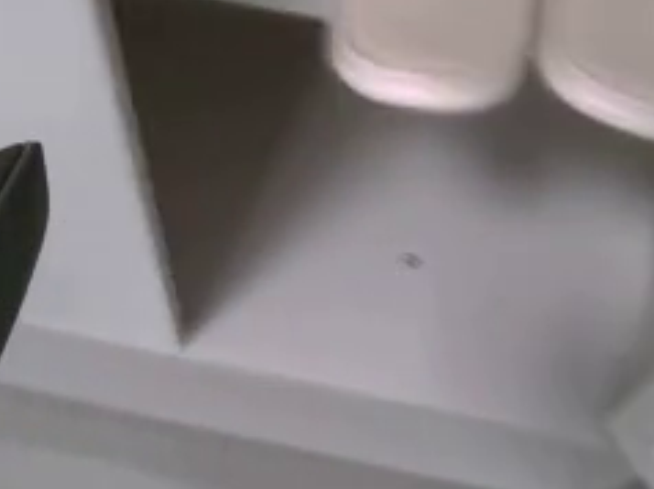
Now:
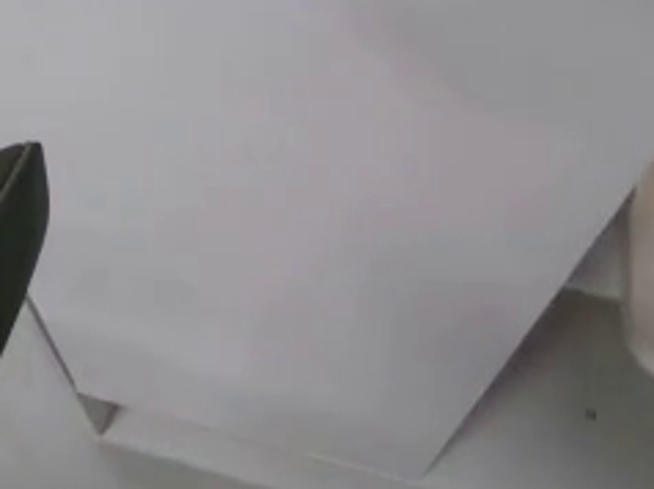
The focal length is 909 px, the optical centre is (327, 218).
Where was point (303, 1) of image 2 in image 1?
out of view
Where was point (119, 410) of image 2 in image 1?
out of view
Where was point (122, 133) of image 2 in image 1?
out of view
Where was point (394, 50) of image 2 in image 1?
out of view
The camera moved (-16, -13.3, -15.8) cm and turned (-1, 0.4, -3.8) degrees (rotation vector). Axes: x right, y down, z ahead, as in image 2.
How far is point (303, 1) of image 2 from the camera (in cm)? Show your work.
Same point in image 1: out of view, so can't triangulate
Depth by eye ~ 27.5 cm
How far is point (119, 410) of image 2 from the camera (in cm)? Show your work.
Same point in image 1: out of view, so can't triangulate
Depth by eye ~ 80.1 cm
